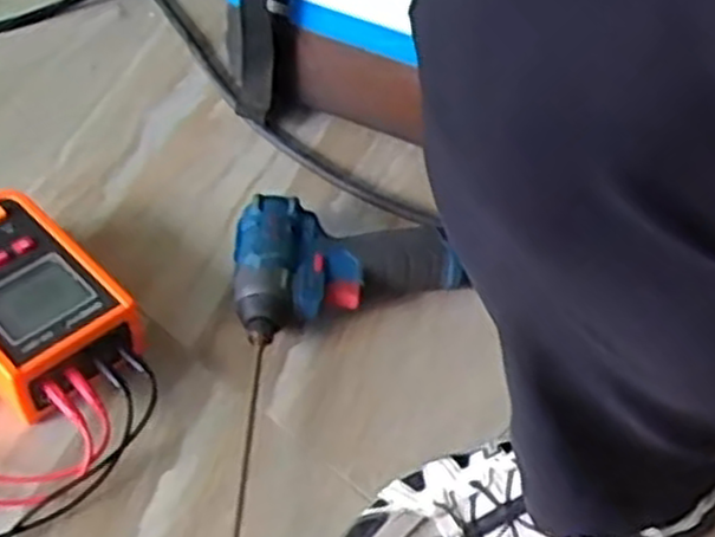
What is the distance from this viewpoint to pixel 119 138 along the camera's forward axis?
818 millimetres

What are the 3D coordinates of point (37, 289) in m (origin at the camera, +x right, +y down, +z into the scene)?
(-0.223, 0.014, 0.624)

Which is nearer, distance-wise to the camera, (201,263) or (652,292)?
(652,292)

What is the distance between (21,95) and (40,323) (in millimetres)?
328

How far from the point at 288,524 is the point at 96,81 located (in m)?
0.507

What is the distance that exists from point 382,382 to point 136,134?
0.348 metres

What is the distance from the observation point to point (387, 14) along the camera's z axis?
2.454 ft

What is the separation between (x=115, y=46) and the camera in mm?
926

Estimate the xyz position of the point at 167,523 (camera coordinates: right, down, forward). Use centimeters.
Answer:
(-12.2, 16.4, 57.8)

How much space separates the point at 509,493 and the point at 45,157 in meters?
0.498

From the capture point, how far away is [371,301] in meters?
0.694

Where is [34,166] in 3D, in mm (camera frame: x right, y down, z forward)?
(-282, -89, 781)

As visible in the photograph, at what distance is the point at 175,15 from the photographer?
38.04 inches

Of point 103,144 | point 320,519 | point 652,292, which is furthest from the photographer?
point 103,144

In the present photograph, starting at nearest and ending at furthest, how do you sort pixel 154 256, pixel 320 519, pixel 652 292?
pixel 652 292 < pixel 320 519 < pixel 154 256

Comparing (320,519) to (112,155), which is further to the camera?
(112,155)

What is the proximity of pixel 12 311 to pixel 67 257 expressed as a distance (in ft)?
0.200

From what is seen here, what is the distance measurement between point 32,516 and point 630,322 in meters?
0.441

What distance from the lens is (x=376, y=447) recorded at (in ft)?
2.056

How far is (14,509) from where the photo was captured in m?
0.576

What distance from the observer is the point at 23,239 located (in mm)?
652

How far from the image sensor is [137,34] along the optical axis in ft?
3.096

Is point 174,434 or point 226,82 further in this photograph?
point 226,82
